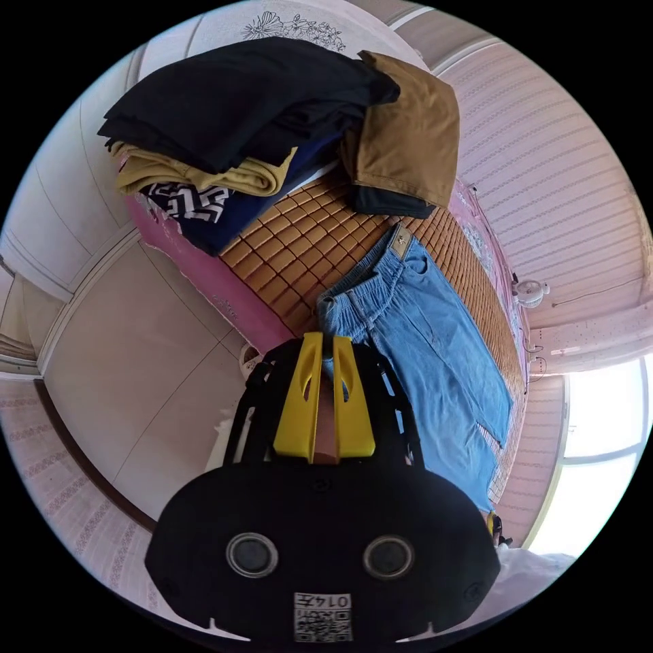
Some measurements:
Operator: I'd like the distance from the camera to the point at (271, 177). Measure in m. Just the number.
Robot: 0.155
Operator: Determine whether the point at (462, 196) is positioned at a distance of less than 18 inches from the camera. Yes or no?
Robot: No
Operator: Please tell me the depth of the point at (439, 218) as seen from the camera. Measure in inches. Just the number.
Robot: 23.2
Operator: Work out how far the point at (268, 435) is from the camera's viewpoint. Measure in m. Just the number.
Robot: 0.063
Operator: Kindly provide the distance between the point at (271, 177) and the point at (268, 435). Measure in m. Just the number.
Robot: 0.224
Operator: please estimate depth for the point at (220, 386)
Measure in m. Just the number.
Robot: 0.670
